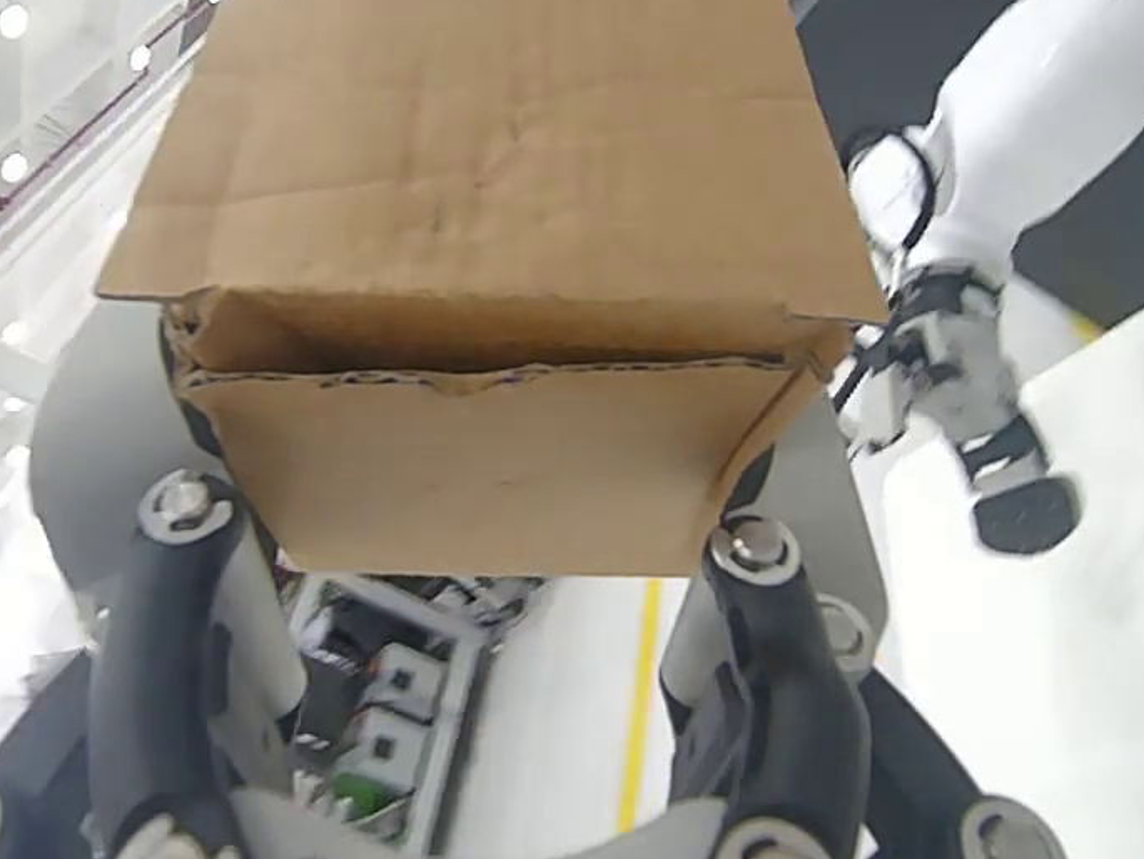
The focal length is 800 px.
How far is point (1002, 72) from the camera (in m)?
0.460
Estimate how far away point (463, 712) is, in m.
3.501
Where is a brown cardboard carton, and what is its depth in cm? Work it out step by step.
Location: (496, 236)
Endpoints: (122, 234), (866, 254)
Size in pixels = sqrt((866 - 122)**2 + (254 - 234)**2) = 744 px
Actual size ~ 8.3 cm
Distance = focal length * actual size / size in pixels = 800 * 8.3 / 744 = 8.9 cm
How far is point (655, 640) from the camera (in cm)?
239.3
